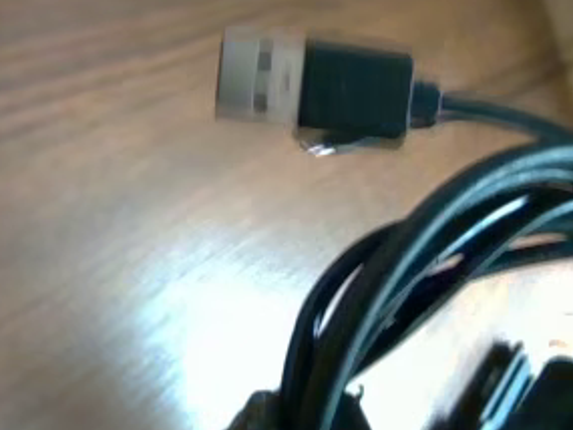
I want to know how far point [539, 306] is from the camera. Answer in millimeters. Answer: 638mm
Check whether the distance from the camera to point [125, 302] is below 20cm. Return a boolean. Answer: False
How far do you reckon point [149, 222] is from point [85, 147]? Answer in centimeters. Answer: 4.7cm
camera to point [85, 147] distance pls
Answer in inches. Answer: 11.9in
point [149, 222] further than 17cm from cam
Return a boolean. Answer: True
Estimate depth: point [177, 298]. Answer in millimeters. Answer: 331mm
